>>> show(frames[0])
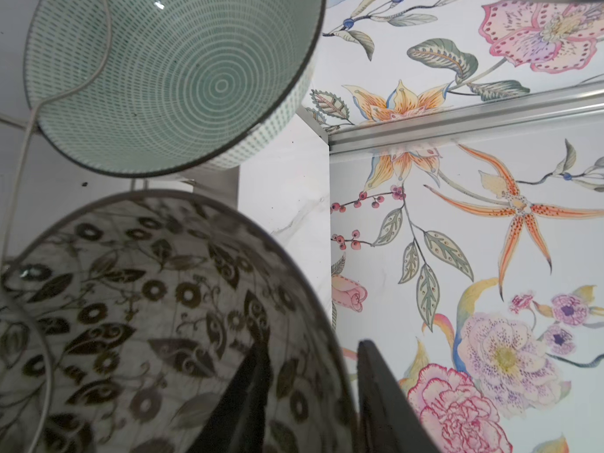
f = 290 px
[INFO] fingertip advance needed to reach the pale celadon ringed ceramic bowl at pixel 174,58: 89 millimeters
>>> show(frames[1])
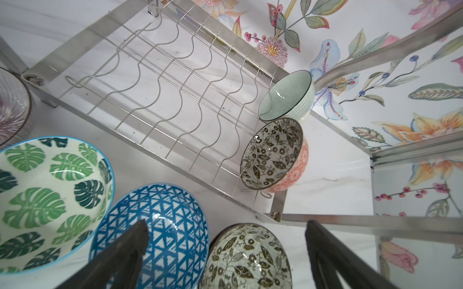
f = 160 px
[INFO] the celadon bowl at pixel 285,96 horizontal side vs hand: right
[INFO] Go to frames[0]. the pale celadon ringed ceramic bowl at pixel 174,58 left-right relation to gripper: left
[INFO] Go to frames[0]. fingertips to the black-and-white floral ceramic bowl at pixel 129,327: 74 millimeters
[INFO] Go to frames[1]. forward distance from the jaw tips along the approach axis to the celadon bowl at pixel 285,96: 268 millimeters
